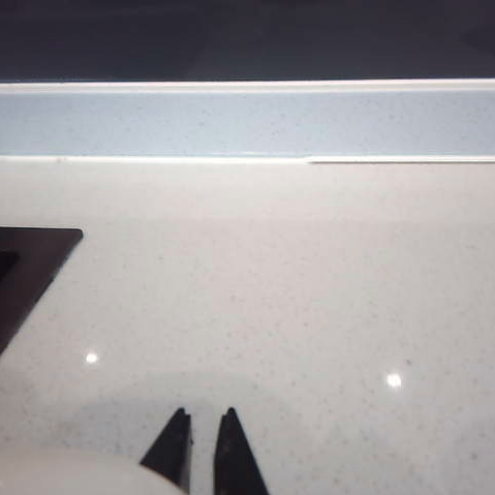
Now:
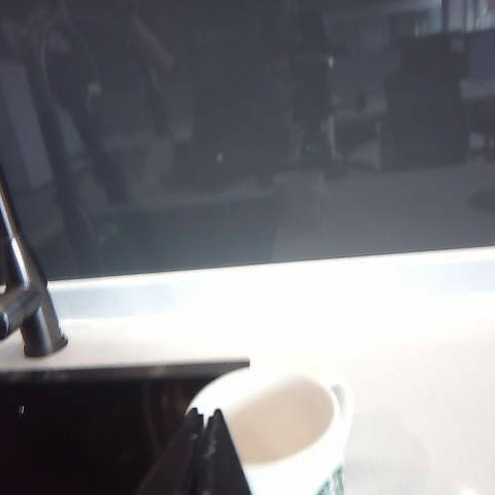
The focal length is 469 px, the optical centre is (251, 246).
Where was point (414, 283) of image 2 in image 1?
[370, 129]
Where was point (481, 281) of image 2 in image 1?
[472, 133]
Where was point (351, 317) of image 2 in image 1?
[267, 176]
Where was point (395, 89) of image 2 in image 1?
out of view
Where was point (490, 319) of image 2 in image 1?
[477, 192]
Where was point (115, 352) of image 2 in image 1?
out of view
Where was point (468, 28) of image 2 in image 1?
out of view
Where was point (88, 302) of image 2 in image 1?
out of view
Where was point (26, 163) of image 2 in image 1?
out of view
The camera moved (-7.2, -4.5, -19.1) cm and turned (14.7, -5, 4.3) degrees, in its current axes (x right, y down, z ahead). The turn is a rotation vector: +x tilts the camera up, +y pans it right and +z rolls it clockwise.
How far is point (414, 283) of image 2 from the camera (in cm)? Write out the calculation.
In image 1: (370, 129)
Lens distortion: small
Without the rotation = (370, 129) rotated by (-14.7, 5, -4.3) degrees = (405, 240)
Shift in y = 240 - 283 = -43 px
Pixels from centre = 240 - 246 = -6 px
Depth = (focal length * move down - pixels from centre * move ahead) / shift = (469 * (-4.5) - (-6) * (-19.1)) / (-43) = (-2110.5 - 114.6) / (-43) = -2225.1 / (-43) = 51.7 cm
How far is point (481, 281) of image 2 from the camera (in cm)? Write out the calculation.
In image 1: (472, 133)
Lens distortion: small
Without the rotation = (472, 133) rotated by (-14.7, 5, -4.3) degrees = (511, 235)
Shift in y = 235 - 281 = -46 px
Pixels from centre = 235 - 246 = -11 px
Depth = (focal length * move down - pixels from centre * move ahead) / shift = (469 * (-4.5) - (-11) * (-19.1)) / (-46) = (-2110.5 - 210.1) / (-46) = -2320.6 / (-46) = 50.4 cm
